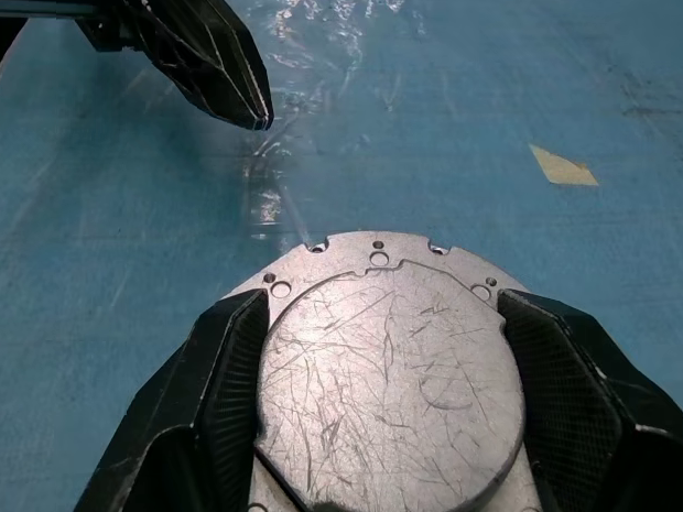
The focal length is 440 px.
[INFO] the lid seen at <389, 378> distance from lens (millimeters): 82
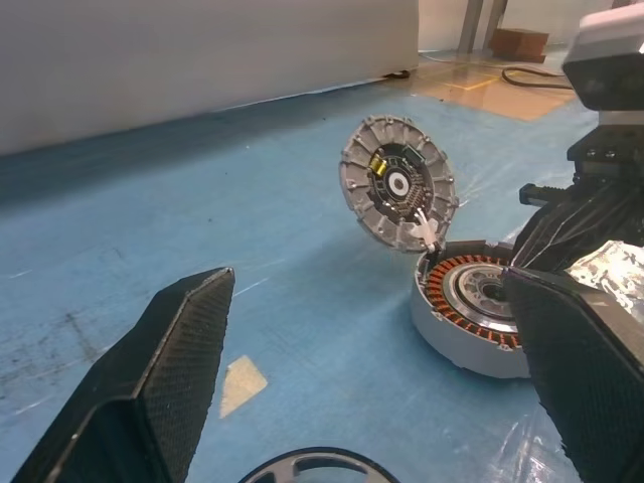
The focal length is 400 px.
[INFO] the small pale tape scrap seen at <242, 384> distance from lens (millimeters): 203
